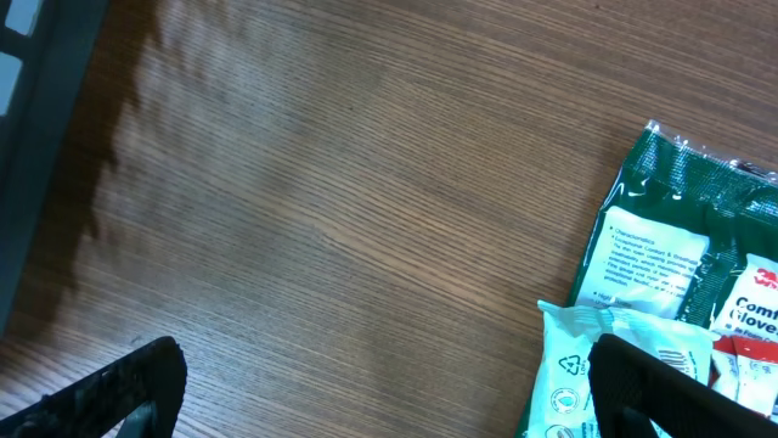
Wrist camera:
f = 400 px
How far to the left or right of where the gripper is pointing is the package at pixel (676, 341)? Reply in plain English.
Estimate: 13.9 centimetres to the right.

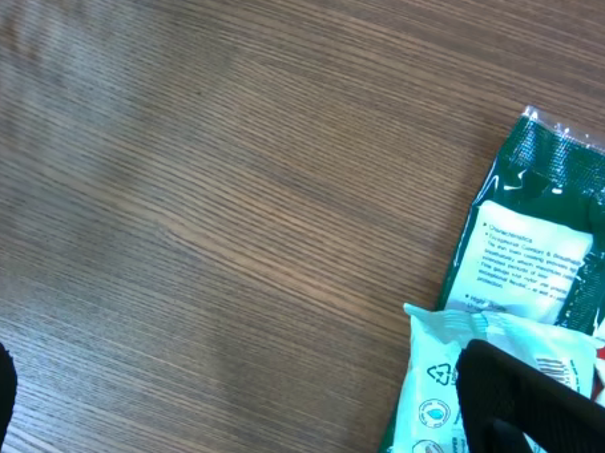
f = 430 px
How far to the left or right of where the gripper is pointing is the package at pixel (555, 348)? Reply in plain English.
Estimate: 13.7 centimetres to the right.

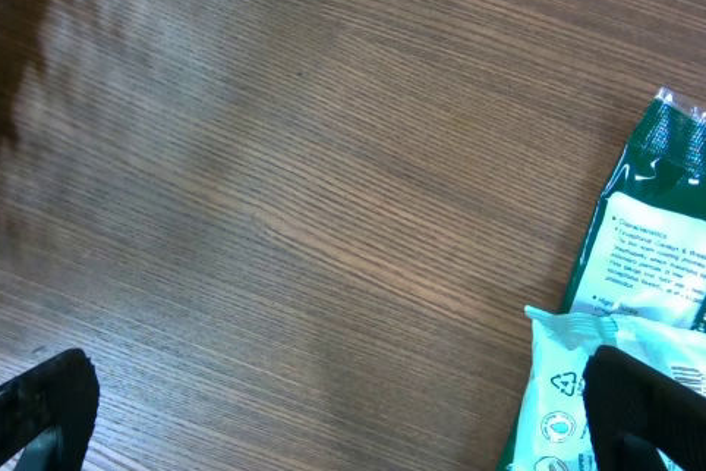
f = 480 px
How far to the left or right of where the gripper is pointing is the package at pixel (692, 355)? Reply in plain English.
Estimate: 13.7 centimetres to the right.

